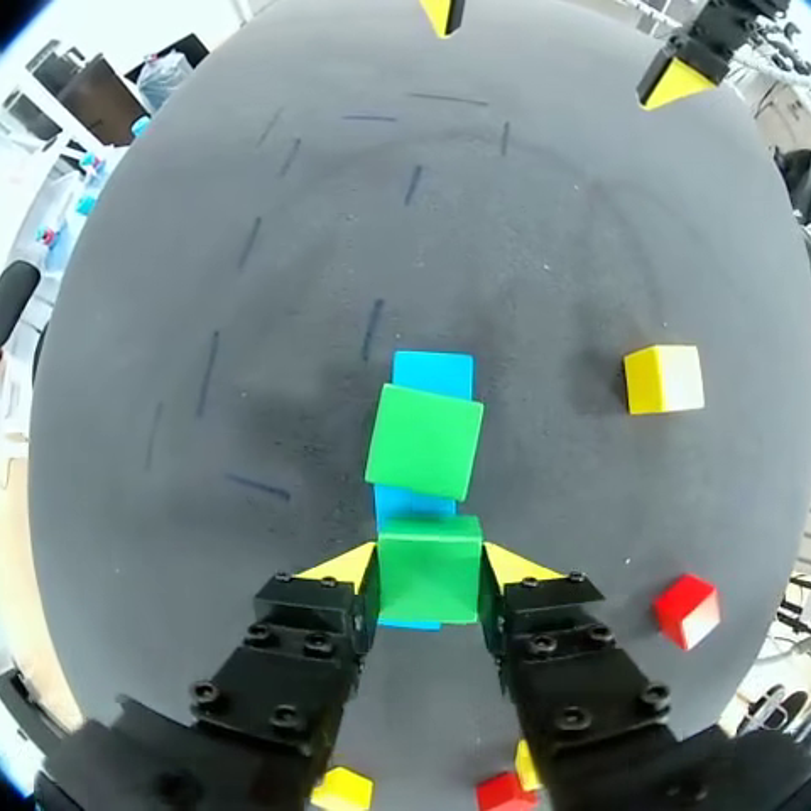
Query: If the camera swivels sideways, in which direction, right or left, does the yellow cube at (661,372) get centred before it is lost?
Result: right
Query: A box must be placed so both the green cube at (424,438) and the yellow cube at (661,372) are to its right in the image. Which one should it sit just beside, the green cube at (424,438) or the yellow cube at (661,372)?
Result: the green cube
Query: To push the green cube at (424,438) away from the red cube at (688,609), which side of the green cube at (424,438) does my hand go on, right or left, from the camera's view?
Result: right
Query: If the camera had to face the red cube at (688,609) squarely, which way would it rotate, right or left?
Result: right
